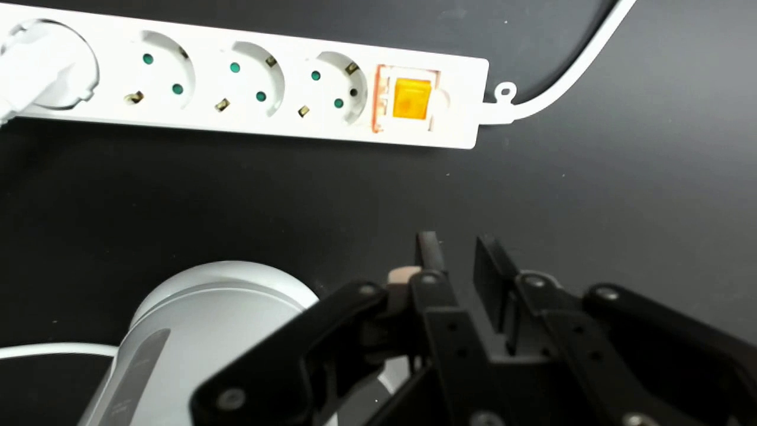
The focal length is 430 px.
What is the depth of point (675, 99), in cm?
30.4
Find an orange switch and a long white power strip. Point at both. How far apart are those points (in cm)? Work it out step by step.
Orange switch: at (411, 89), depth ≈ 23.6 cm
Long white power strip: at (167, 74), depth ≈ 21.9 cm
Gap across the image ≈ 12.4 cm
Depth gap = 23.6 - 21.9 = 1.7 cm
Distance = √(gap across the image² + depth gap²) = √(12.4² + 1.7²) = 12.5 cm
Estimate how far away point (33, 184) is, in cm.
24.7
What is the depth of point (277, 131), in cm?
23.9
